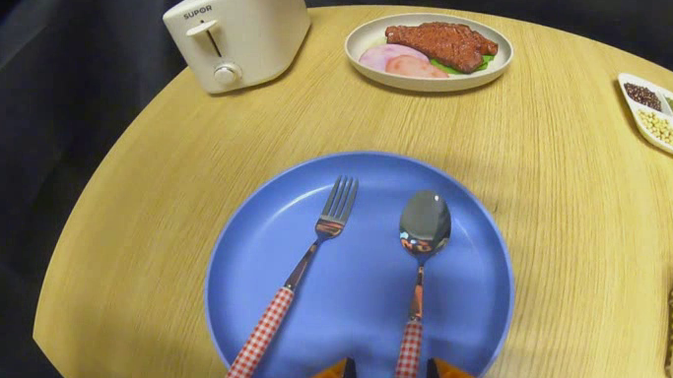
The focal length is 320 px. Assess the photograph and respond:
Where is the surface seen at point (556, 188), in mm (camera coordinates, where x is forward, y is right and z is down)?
(224, 180, -7)

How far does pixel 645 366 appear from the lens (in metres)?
0.113

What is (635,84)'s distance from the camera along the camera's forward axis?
0.902 ft

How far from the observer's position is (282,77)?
398 mm

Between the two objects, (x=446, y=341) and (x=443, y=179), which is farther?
(x=443, y=179)

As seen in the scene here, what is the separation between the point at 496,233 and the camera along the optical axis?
179 millimetres

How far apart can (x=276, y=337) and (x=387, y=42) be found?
396 mm

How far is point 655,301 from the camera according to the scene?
0.141m

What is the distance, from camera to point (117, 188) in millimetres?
346

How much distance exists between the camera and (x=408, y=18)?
15.89 inches

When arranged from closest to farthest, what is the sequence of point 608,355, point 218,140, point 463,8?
point 608,355
point 218,140
point 463,8

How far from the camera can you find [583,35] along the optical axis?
1.401 feet

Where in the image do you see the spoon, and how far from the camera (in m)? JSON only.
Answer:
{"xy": [416, 301], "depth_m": 0.184}

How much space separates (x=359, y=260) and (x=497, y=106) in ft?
0.752

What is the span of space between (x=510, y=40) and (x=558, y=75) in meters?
0.113

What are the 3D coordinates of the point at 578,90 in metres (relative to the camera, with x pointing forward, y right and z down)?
(0.296, 0.282, -0.155)

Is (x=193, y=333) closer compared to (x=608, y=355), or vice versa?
(x=608, y=355)

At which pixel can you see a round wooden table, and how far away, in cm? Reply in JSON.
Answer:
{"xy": [572, 163], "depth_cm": 23.5}

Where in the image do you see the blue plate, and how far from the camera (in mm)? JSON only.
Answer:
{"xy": [266, 252], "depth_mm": 231}

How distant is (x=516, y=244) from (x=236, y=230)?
205 mm
